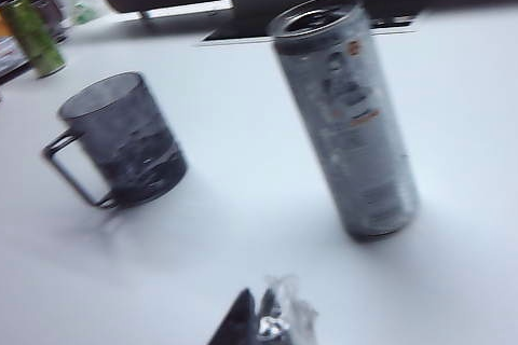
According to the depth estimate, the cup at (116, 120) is 40 cm from the camera.
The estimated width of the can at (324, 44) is 5 cm.
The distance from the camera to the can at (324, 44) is 25 cm.
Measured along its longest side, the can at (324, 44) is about 15 cm.
